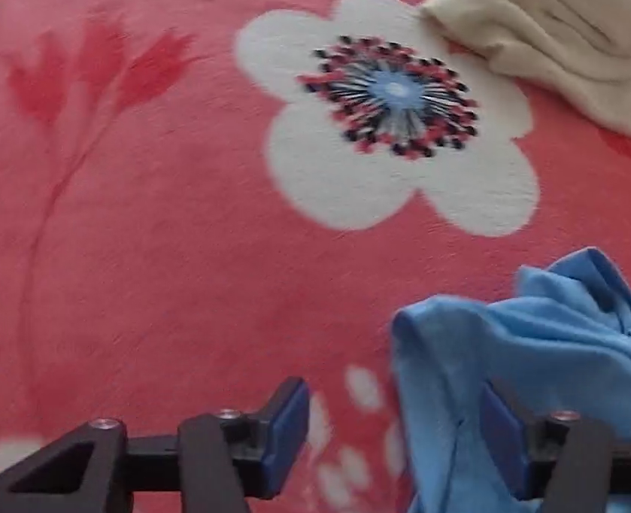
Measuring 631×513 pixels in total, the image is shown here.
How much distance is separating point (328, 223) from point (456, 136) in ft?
0.439

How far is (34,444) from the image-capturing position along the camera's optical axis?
199 mm

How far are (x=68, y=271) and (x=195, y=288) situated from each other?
62 mm

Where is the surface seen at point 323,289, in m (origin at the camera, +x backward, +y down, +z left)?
(-0.278, 0.017, -0.004)

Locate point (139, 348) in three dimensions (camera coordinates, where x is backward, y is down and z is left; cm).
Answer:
(-23.5, 4.0, 7.8)

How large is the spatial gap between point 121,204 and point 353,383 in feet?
0.473

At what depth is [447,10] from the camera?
0.441 m

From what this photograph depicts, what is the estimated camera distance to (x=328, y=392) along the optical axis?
0.250m

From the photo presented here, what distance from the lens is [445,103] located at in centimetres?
39.2

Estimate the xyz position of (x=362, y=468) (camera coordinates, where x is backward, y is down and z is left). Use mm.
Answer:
(-235, 94, -19)

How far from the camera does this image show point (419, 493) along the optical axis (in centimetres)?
22.5

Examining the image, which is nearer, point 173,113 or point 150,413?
point 150,413

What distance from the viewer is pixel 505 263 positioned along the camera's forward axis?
12.77 inches

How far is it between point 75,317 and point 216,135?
5.22 inches

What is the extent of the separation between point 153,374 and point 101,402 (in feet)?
0.086

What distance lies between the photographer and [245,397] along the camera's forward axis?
238 millimetres

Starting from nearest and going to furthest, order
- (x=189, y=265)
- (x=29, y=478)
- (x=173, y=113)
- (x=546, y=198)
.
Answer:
(x=29, y=478) → (x=189, y=265) → (x=173, y=113) → (x=546, y=198)

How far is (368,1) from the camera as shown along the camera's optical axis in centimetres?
44.1

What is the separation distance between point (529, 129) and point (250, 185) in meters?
0.240

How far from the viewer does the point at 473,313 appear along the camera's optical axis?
0.244m

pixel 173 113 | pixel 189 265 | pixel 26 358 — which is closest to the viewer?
pixel 26 358

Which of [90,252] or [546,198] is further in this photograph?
[546,198]
